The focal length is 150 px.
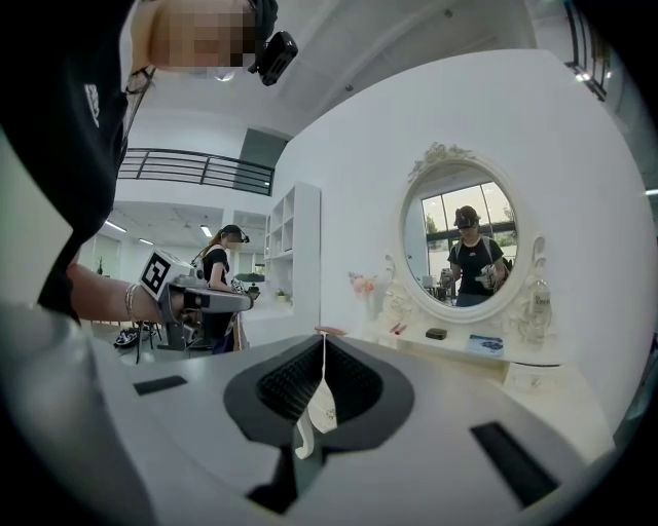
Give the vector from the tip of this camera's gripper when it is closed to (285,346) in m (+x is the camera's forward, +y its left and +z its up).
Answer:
(-0.023, 0.018, 0.002)

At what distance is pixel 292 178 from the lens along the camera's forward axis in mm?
2195

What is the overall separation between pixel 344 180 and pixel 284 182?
6.170 feet

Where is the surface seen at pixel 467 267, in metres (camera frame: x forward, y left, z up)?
(0.467, -0.532, -0.026)

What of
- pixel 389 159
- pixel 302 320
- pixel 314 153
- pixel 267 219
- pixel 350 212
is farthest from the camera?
pixel 267 219

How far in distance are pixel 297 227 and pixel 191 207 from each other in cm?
299.5

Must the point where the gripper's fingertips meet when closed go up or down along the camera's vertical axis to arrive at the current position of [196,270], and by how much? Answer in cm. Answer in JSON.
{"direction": "up", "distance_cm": 3.5}

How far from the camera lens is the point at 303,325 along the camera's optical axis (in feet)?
3.967

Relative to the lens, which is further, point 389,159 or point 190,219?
point 190,219

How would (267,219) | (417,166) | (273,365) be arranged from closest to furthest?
(273,365)
(417,166)
(267,219)

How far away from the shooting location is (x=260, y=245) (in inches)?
158.35

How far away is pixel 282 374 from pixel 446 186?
791 mm

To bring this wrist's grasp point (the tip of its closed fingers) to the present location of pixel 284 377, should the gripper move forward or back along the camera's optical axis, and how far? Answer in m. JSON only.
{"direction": "back", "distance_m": 0.045}

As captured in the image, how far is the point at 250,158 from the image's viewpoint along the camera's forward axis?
338.1 cm

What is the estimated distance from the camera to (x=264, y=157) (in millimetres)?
3586

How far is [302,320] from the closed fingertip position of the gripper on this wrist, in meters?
1.200

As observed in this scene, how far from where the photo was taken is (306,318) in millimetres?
1230

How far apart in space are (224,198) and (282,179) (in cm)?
134.7

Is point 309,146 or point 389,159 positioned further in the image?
point 309,146

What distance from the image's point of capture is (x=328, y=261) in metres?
1.236

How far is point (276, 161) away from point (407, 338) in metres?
4.736

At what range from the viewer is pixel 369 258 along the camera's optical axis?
85.9 centimetres

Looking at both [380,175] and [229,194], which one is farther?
[229,194]

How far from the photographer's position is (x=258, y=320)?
102.1cm

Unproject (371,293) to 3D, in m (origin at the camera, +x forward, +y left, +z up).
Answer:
(0.784, -0.237, -0.171)

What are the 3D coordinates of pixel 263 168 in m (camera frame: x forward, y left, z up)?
(3.491, 1.617, 2.368)

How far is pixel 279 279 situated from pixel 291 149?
240.3 centimetres
